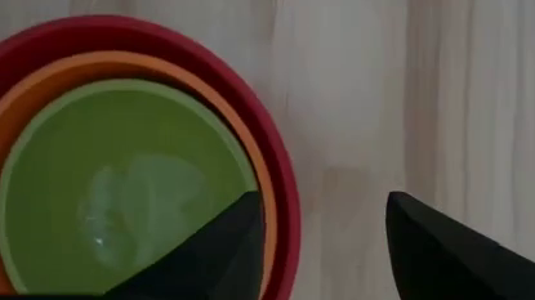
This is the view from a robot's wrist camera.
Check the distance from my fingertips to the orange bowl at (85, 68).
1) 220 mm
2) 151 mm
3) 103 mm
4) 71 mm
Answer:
1
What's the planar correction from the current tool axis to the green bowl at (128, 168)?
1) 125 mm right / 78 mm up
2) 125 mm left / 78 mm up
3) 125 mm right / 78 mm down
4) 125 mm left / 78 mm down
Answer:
4
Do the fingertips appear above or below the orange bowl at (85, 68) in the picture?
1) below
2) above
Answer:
1
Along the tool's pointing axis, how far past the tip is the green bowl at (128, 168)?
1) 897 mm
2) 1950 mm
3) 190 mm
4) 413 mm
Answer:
3
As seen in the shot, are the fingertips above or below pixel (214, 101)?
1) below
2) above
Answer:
1
